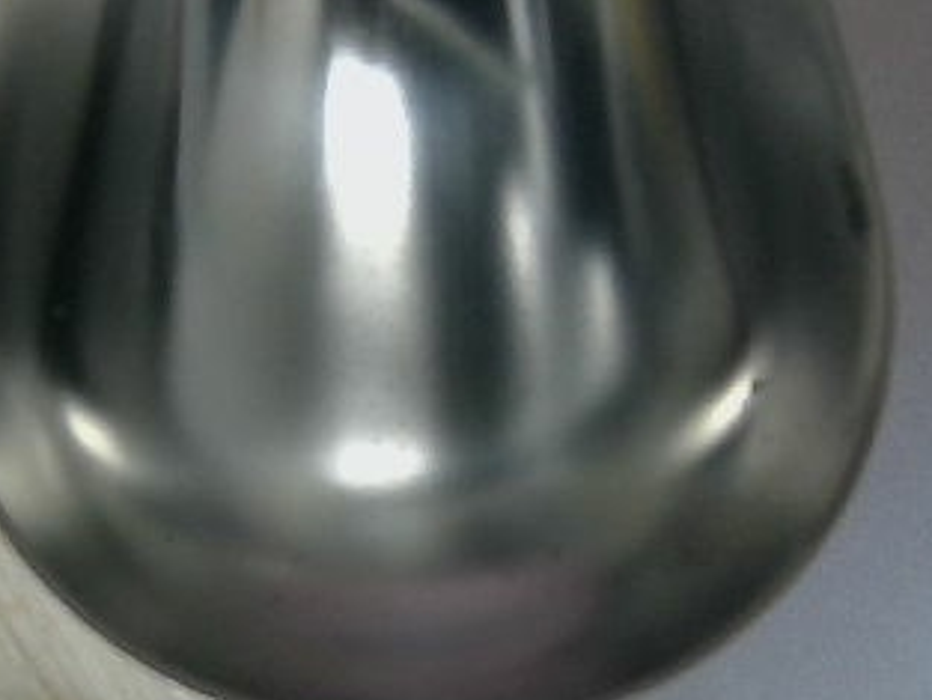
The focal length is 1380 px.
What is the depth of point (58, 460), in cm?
11.7
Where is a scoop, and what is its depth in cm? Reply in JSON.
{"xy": [406, 296], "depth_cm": 10.5}
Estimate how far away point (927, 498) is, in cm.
36.4
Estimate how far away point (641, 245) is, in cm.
10.9
